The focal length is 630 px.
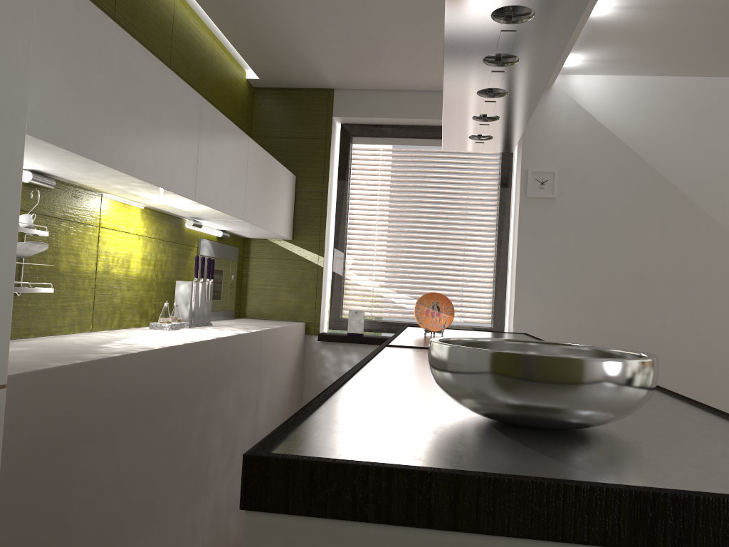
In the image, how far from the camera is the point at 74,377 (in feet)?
5.07

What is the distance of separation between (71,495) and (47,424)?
9.2 inches

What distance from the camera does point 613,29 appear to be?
3.30m

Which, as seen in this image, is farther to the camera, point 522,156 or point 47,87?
point 522,156

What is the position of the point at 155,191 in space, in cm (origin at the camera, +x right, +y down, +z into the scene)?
(-78, -31, 234)

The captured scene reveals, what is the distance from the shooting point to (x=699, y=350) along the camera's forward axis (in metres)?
3.83

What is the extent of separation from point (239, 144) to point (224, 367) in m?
1.10

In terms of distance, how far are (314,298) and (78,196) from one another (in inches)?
82.0

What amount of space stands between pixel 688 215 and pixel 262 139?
2.77 metres

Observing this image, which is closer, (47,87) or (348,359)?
(47,87)

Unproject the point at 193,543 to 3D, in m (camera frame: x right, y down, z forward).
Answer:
(-0.65, 1.03, 2.40)

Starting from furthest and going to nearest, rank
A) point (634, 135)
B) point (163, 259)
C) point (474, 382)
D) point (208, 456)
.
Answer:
point (634, 135)
point (163, 259)
point (208, 456)
point (474, 382)

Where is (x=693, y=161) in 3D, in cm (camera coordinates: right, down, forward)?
(202, -69, 388)

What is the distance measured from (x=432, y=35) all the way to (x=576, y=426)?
2892 mm

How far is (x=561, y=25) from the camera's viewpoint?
61.5 inches

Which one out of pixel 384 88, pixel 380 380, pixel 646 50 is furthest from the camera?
pixel 384 88

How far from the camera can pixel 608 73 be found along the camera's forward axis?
3.92 m

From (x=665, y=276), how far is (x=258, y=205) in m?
2.49

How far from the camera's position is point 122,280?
8.81 feet

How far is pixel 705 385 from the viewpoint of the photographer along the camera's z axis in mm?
3816

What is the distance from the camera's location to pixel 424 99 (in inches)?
165

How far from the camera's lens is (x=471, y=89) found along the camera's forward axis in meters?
2.07
